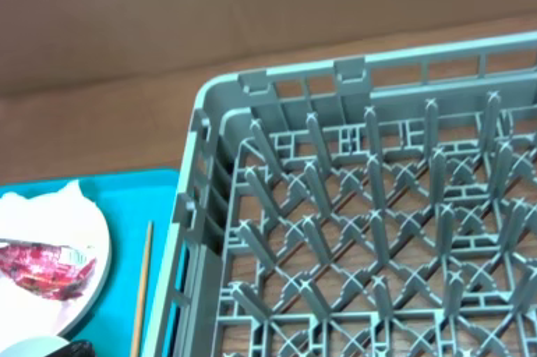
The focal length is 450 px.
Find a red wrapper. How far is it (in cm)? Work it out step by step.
Location: (49, 269)
Endpoints: (22, 287), (27, 243)
Size in the image = √((27 − 22)² + (287 − 243)²) = 44 px
Physical size ≈ 4.7 cm
Distance from the camera = focal length × physical size / size in the image = 450 × 4.7 / 44 = 48.1 cm
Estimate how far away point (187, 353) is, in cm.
35.7
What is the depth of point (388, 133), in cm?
49.2
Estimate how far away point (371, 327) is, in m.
0.379
